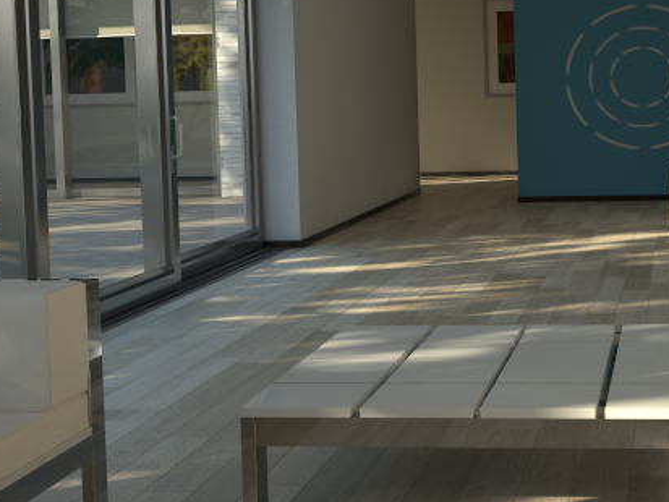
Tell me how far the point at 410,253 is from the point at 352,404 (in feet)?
19.1

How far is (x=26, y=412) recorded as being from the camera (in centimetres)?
351

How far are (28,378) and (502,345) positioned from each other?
5.06ft

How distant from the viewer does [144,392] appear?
5483 mm

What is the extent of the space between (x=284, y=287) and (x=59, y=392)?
462cm

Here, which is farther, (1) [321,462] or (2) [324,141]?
(2) [324,141]

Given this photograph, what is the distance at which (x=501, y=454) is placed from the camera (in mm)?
4338

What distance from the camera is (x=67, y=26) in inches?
269

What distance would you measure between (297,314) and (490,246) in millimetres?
2851

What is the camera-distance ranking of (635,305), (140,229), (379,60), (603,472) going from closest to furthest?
(603,472) → (635,305) → (140,229) → (379,60)

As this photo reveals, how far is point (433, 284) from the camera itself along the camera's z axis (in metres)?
8.03

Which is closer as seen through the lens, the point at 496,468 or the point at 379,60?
the point at 496,468

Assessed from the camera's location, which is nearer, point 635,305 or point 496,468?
point 496,468

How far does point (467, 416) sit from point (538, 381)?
0.36 meters

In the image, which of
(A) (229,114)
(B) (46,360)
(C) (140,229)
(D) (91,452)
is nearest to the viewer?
(B) (46,360)

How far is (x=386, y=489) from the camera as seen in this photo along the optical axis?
403 centimetres

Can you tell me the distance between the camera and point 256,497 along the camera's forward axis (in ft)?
12.4

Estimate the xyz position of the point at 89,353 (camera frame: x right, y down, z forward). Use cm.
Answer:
(-61, 26, 373)

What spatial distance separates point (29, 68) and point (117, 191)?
136 cm

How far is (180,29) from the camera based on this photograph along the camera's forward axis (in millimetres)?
8611

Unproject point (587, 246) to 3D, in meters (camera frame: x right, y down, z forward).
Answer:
(1.68, -0.02, 9.48)

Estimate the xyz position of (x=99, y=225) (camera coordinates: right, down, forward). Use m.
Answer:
(-1.14, -0.13, 7.22)

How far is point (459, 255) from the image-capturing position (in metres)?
9.32
